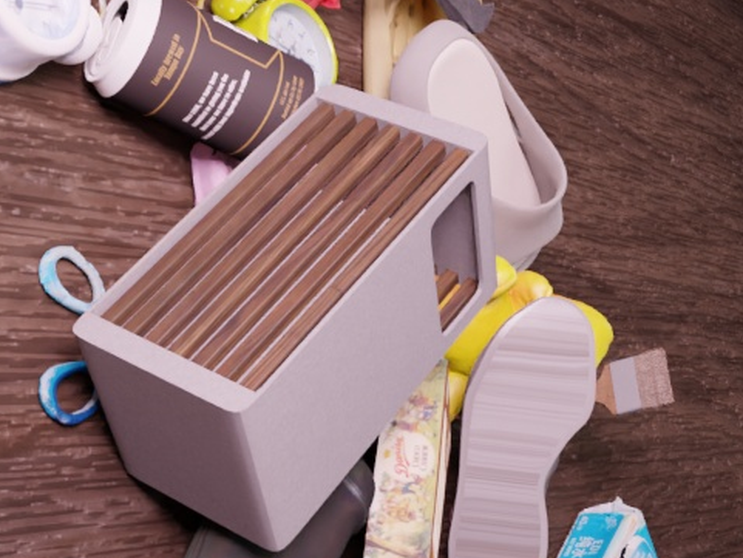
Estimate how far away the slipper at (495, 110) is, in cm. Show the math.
Edge pixels: (413, 37), (553, 239)
Real span across the line of sight ≈ 18.9 cm
Apparent span = √((553 − 413)² + (239 − 37)²) = 246 px
Focal length ≈ 1420 px
Depth = focal length × real span / apparent span = 1420 × 18.9 / 246 = 109.1 cm
